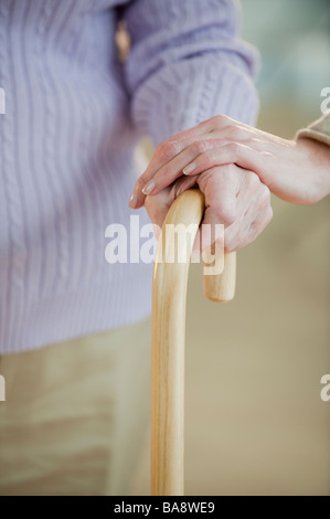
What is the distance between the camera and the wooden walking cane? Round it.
About 67 cm
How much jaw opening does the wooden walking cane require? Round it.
About 2 cm
